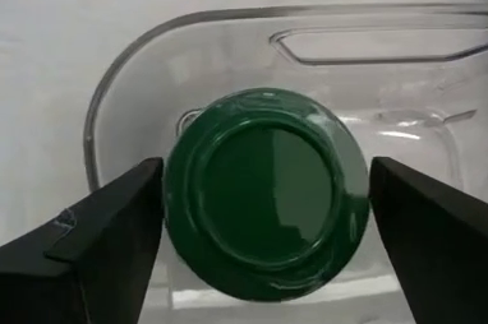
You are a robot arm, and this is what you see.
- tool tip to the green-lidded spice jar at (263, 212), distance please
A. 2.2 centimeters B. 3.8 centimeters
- A.
